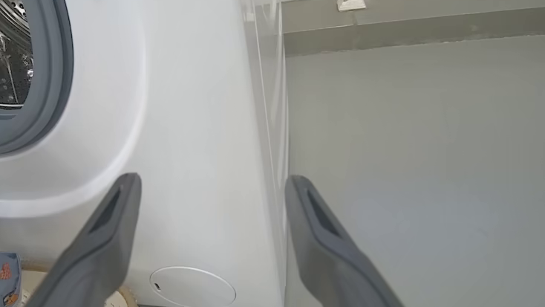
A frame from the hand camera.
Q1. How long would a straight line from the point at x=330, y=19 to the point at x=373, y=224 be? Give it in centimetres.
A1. 59.4

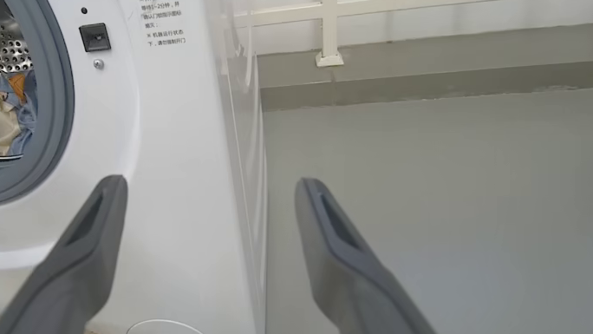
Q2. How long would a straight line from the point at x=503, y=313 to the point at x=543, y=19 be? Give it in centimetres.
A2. 88.1

